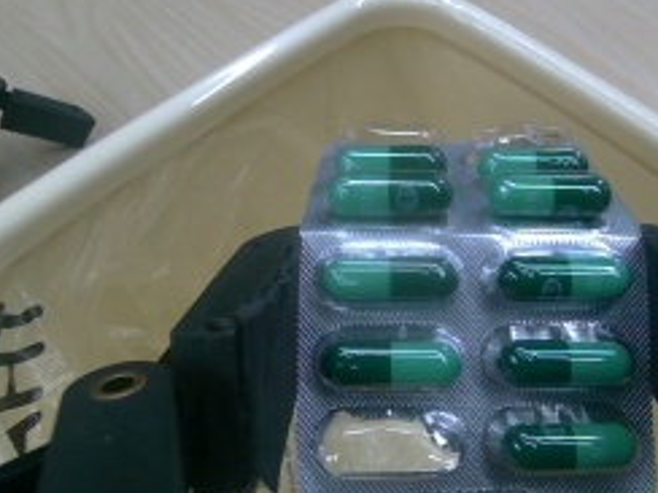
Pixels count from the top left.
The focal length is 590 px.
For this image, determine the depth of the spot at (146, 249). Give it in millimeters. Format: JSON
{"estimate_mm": 170}
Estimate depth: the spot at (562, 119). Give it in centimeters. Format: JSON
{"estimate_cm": 15.4}
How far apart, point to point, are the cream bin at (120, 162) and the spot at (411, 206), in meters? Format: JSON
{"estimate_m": 0.083}
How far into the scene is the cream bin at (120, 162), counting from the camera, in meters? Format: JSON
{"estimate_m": 0.147}
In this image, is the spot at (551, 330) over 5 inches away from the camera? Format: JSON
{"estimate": false}
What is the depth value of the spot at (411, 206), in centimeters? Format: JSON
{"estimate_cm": 9.4}
